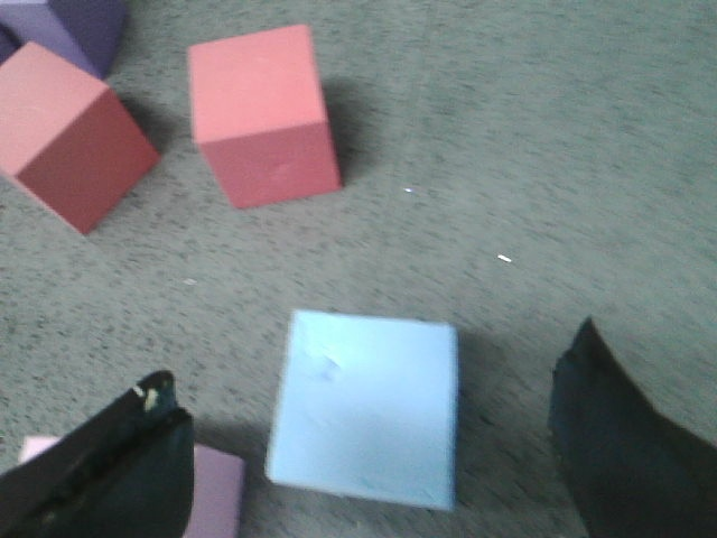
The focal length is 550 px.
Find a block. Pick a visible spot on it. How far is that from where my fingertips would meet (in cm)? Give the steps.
Where the fingertips would meet: at (369, 407), depth ≈ 11.7 cm
Block: at (260, 120), depth ≈ 25.4 cm
Ahead = object depth - fingertip depth = 25.4 - 11.7 = 13.7 cm
Right of the fingertips ≈ -4.6 cm
Down from the fingertips ≈ -9.4 cm
Distance = √(ahead² + right² + down²) = √(13.7² + (-4.6)² + (-9.4)²) = 17.2 cm
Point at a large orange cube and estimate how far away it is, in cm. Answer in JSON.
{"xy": [75, 151], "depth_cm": 27.2}
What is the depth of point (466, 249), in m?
0.284
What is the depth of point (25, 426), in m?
0.263
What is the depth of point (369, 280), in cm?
28.1
